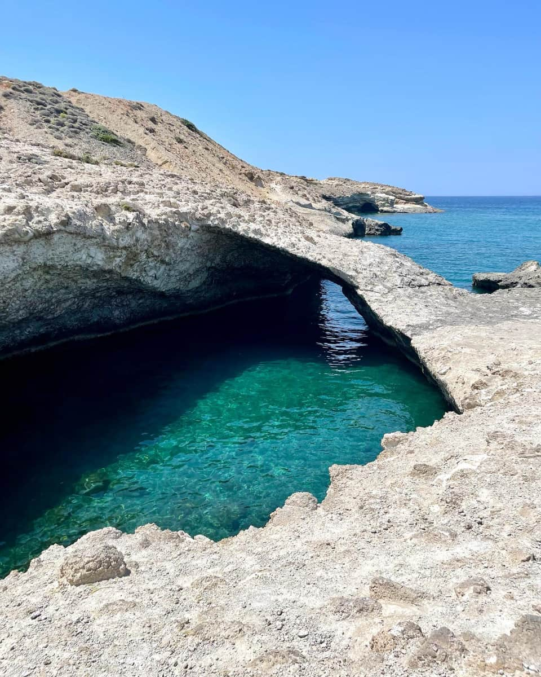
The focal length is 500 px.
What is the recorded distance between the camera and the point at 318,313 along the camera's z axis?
3053 cm

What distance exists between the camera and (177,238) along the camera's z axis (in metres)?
21.1

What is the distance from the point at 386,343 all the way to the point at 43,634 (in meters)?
19.6

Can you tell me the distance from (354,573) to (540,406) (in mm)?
6926

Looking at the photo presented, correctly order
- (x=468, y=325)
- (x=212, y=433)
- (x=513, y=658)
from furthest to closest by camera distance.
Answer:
(x=468, y=325), (x=212, y=433), (x=513, y=658)

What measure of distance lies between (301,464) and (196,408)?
5003mm

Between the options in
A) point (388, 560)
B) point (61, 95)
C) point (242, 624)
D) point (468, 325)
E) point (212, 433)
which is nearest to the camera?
point (242, 624)

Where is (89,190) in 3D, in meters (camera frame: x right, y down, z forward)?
(-6.99, -5.70, 19.52)

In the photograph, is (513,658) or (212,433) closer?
(513,658)

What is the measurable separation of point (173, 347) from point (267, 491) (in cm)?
1222

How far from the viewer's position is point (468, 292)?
22531 mm

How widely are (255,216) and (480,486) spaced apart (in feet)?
55.8

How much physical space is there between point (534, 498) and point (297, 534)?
3.81m

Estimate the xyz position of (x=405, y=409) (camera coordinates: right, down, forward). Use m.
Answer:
(4.50, 2.36, 16.83)

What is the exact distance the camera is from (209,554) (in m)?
7.98

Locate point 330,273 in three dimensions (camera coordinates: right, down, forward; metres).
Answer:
(2.77, -3.00, 23.27)

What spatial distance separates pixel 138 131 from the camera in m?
44.1

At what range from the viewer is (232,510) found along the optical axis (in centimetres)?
1159

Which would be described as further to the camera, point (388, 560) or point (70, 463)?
point (70, 463)

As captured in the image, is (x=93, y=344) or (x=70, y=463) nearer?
(x=70, y=463)

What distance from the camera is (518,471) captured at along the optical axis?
28.9 ft

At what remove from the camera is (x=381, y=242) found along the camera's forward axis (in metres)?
67.2

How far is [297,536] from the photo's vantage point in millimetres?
8289
